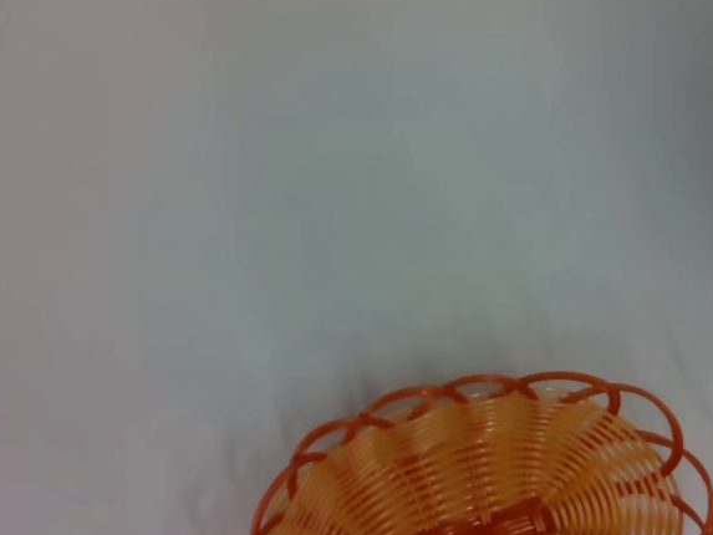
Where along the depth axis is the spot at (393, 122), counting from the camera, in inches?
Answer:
About 13.0 in.
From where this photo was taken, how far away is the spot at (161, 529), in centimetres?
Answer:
31.0 cm, roughly.
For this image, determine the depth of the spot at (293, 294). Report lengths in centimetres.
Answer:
Roughly 32.2 cm from the viewpoint.
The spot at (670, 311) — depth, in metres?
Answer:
0.318 m, roughly.
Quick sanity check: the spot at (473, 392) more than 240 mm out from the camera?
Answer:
Yes.
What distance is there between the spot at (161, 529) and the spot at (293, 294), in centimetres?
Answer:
Roughly 11.0 cm in a straight line.
